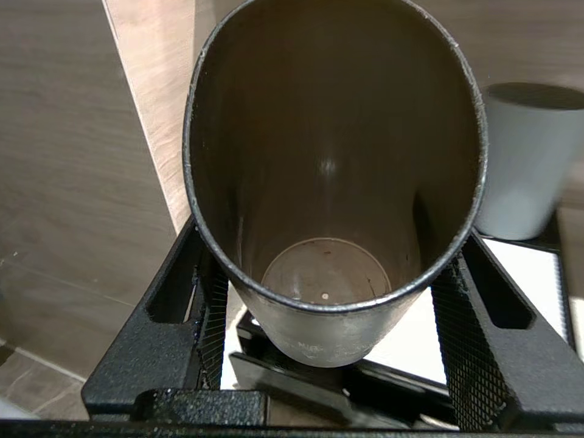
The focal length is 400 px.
Query: From where the camera is, is the spot at pixel (494,75) the more distant one compared to the spot at pixel (375,31)?
Result: yes
Query: Does the camera see the spot at pixel (579,33) from a shorter distance than the spot at pixel (387,379)?
Result: no
Query: Need depth of the spot at pixel (253,253) from the camera. Report lengths in millimetres.
Result: 122 mm
Query: How far does the camera sit from the spot at pixel (438,383) in millimetres?
Result: 233 mm
